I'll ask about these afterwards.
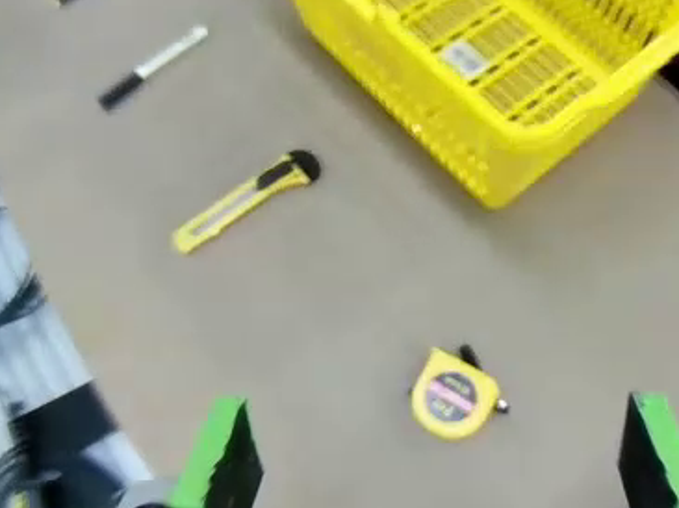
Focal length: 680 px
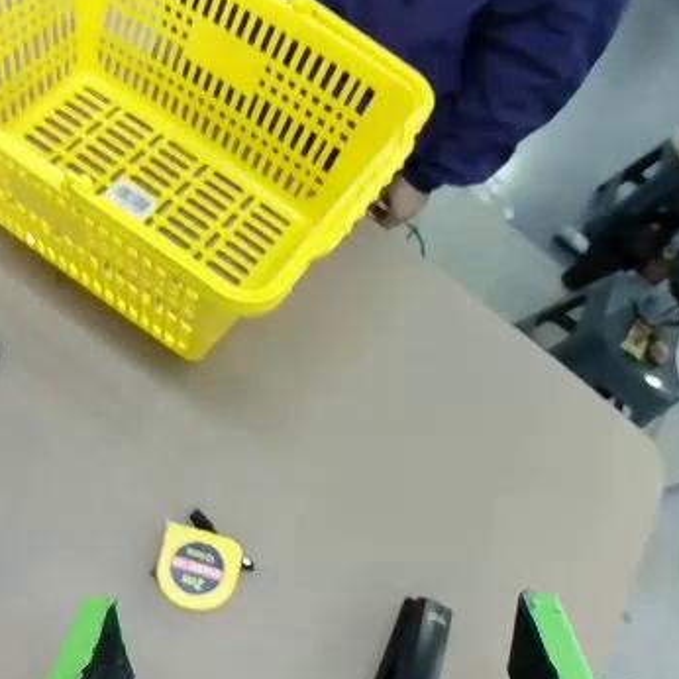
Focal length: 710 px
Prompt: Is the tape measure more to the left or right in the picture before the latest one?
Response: Right

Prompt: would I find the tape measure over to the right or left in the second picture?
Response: Left

